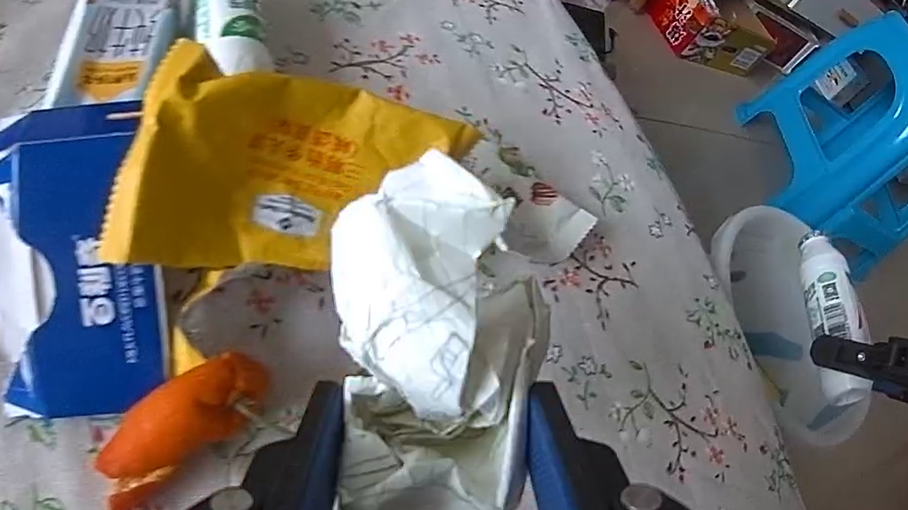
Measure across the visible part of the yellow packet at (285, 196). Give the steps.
Actual span: about 6.2 cm
Edges: (266, 263), (319, 80)
Span in pixels = sqrt((319 - 266)^2 + (263 - 80)^2) = 191 px
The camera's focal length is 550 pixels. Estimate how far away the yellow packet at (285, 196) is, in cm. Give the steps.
Distance = focal length * actual span / span in pixels = 550 * 6.2 / 191 = 17.9 cm
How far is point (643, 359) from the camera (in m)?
0.238
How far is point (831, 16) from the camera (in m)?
1.050
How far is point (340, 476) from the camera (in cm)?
10.1
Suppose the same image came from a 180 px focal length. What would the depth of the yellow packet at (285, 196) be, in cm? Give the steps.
Distance = focal length * actual span / span in pixels = 180 * 6.2 / 191 = 5.8 cm
